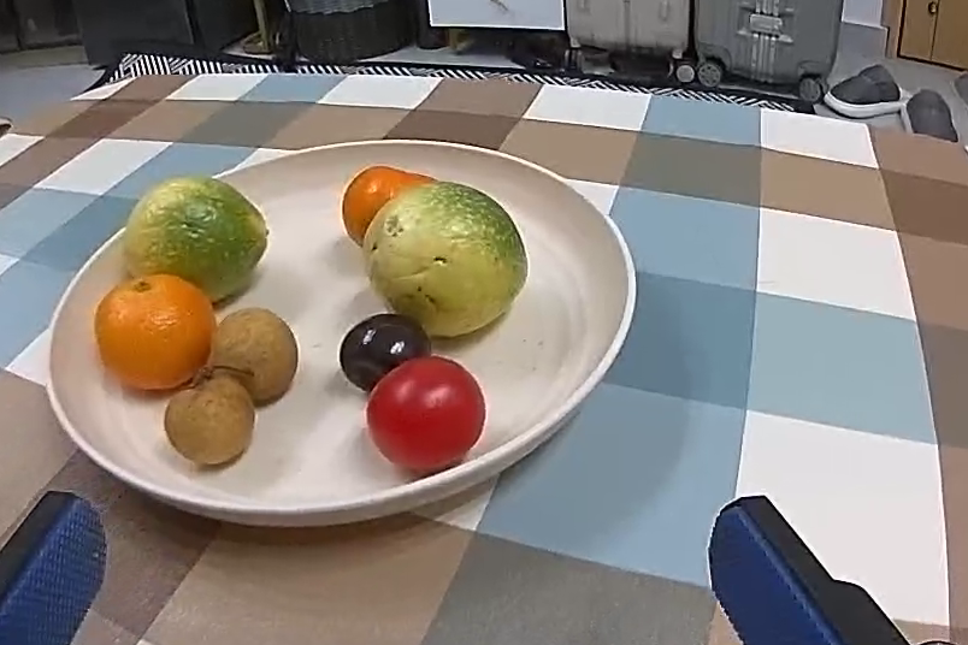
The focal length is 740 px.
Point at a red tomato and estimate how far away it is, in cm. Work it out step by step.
Position in the image: (430, 410)
Edge pixels: (384, 455), (468, 372)
Span in the image = √((468 − 384)² + (455 − 372)²) = 118 px
Real span ≈ 3.1 cm
Depth = focal length × real span ÷ span in the image = 740 × 3.1 ÷ 118 = 19.4 cm
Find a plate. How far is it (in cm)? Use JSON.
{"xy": [310, 469], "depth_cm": 20.6}
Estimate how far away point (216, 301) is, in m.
0.264
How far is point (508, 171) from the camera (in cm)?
29.2
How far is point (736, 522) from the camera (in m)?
0.100
